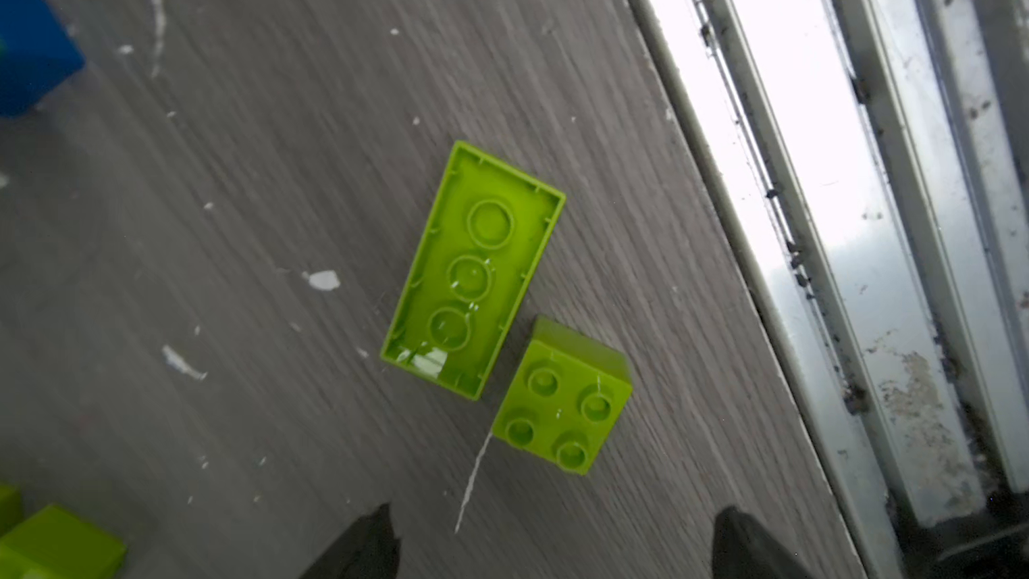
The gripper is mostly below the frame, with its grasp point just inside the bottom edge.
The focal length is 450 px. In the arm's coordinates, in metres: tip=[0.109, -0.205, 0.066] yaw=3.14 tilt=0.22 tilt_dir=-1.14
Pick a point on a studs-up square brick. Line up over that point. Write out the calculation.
Studs-up square brick: pixel (562, 395)
Going straight down, the gripper lands at: (557, 437)
Gap right in the picture: about 0.002 m
Gap up in the picture: about 0.012 m
Picture right, in the arm's axes = (cos(yaw), sin(yaw)) = (cos(3.14), sin(3.14)) = (-1.000, 0.002)
Picture up, in the arm's axes = (-sin(yaw), cos(yaw)) = (-0.002, -1.000)
Move = gap right * picture right + gap up * picture up = 0.002 * (-1.000, 0.002) + 0.012 * (-0.002, -1.000) = (-0.002, -0.012) m
New position = tip + move = (0.109, -0.205) + (-0.002, -0.012) = (0.107, -0.217) m
Distance to move = sqrt((-0.002)^2 + (-0.012)^2) = 0.012 m
Lined up to begin with (within 0.02 m)? 0.012 < 0.02, so yes
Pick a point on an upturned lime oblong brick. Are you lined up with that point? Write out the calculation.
Upturned lime oblong brick: pixel (472, 269)
Going straight down, the gripper lands at: (557, 437)
Gap right in the picture: about -0.025 m
Gap up in the picture: about 0.043 m
Picture right, in the arm's axes = (cos(yaw), sin(yaw)) = (cos(3.14), sin(3.14)) = (-1.000, 0.002)
Picture up, in the arm's axes = (-sin(yaw), cos(yaw)) = (-0.002, -1.000)
Move = gap right * picture right + gap up * picture up = -0.025 * (-1.000, 0.002) + 0.043 * (-0.002, -1.000) = (0.025, -0.043) m
New position = tip + move = (0.109, -0.205) + (0.025, -0.043) = (0.134, -0.248) m
Distance to move = sqrt(0.025^2 + (-0.043)^2) = 0.050 m
Lined up (within 0.02 m)? 0.050 >= 0.02, so no
